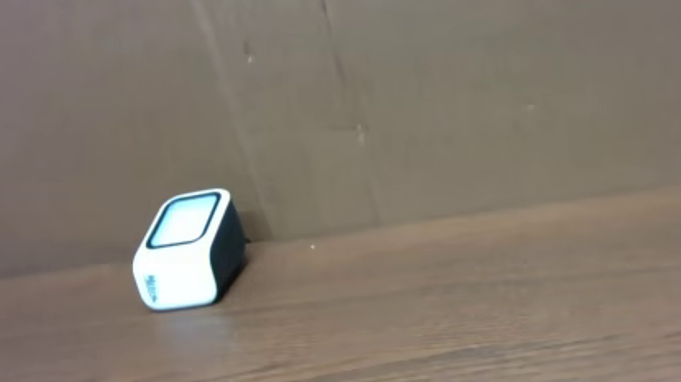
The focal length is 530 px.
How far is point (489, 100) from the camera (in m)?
0.58
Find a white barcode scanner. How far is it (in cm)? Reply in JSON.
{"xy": [189, 259], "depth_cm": 54.3}
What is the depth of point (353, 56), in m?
0.58
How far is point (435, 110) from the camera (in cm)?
58.9
